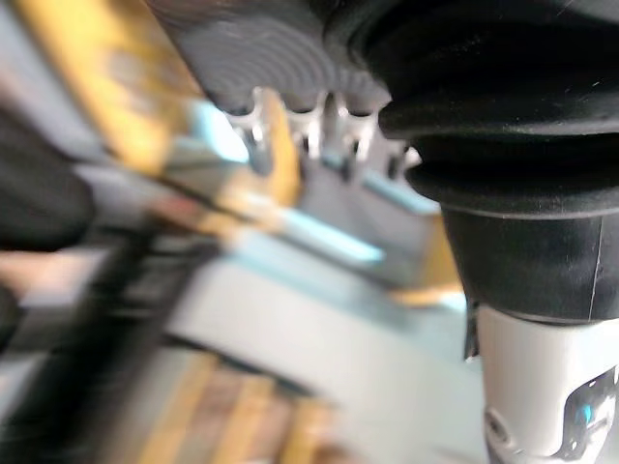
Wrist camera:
(1) How long would a straight line from the surface at 187,57 to the surface at 390,66 be (cm)? A rough figure will do. Spell it out.
Solution: five centimetres
(2) How far is the surface at 501,266 from me, looking through this camera (cm)? A rough figure will do. Spell it out.
Solution: seven centimetres
(3) Measure the straight-line distance from the surface at 486,275 to the surface at 579,336. Report lengths in cm. A rough figure will do. Spell it out.
Solution: three centimetres
(4) depth from camera for the surface at 187,57
Report lengths in cm. A rough figure will do. Spell it out.
Solution: seven centimetres
(5) From the camera, how far is the surface at 390,66 (cm)? A rough figure will do. Spell it out.
Solution: five centimetres
(6) Along the viewing direction, how far away is the surface at 579,336 (cm)? A rough figure will do. Spell it out.
Solution: eight centimetres
